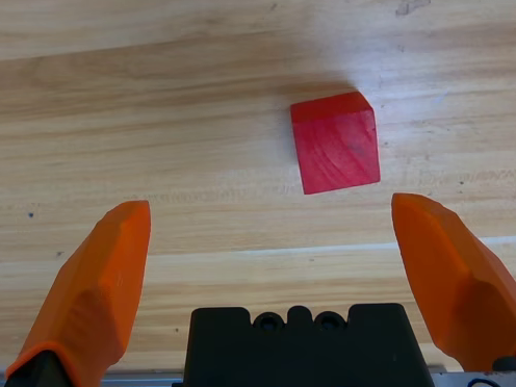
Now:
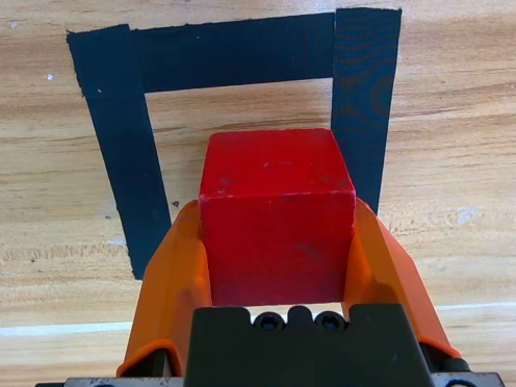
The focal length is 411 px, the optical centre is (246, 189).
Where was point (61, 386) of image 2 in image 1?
on the gripper
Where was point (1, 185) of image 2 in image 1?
[468, 124]
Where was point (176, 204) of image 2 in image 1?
out of view
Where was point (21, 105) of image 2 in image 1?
[511, 68]
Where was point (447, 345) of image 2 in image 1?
on the gripper
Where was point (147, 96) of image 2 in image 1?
out of view
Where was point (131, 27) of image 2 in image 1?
out of view
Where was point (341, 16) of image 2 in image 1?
out of view
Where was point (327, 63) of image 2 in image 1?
out of view
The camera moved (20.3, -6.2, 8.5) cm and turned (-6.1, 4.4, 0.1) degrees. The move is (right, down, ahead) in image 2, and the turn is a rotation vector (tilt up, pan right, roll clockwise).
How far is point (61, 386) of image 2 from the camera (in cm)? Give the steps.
In image 1: it moves with the camera, so can't triangulate
Depth by eye ≈ 7.6 cm
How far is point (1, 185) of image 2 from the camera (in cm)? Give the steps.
In image 1: (468, 124)
Lens distortion: small
With the camera's turn undone = (468, 124) rotated by (6.1, -4.4, -0.1) degrees = (433, 81)
Disparity in x = 433 − 1 = 432 px
Pixels from centre = 433 − 246 = 187 px
Depth = (focal length × move right − pixels from centre × move ahead) / disparity = (411 × 20.3 − 187 × 8.5) / 432 = (8343.3 − 1589.5) / 432 = 6753.8 / 432 = 15.6 cm
